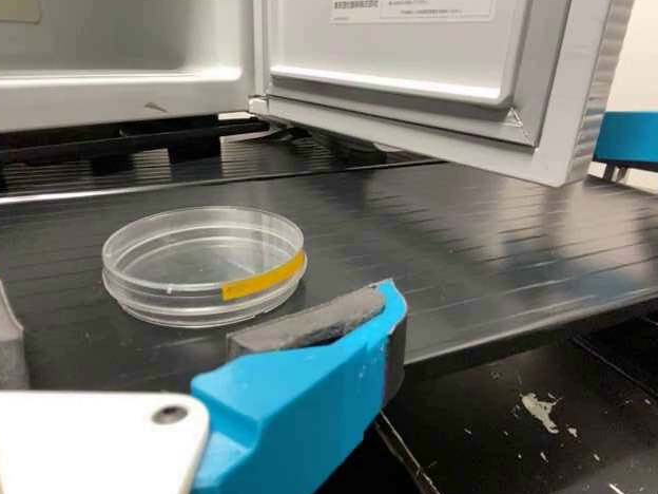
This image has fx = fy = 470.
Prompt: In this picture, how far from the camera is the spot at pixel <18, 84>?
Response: 34.2 cm

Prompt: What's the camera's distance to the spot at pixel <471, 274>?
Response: 25.6 cm

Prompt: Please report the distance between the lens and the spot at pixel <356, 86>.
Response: 36.7 cm

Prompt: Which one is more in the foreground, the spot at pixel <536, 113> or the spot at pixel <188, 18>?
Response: the spot at pixel <536, 113>

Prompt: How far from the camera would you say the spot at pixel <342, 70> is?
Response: 39.0 cm

